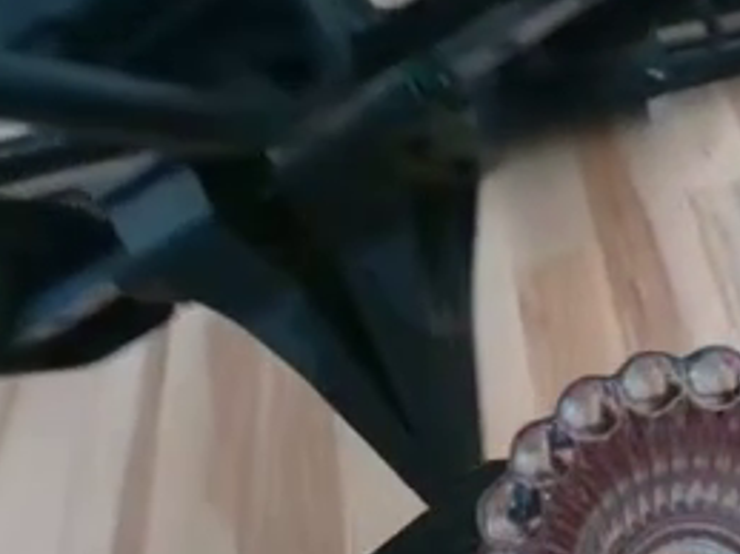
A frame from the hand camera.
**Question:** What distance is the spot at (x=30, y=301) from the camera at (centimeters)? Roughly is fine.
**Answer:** 21cm, roughly.

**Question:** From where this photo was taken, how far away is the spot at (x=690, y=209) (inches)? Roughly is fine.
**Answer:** It's roughly 18in from the lens.

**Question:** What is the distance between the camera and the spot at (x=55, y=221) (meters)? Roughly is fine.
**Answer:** 0.21m.

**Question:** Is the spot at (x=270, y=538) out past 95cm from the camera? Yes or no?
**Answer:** No

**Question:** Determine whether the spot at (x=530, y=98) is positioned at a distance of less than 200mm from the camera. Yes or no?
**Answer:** No

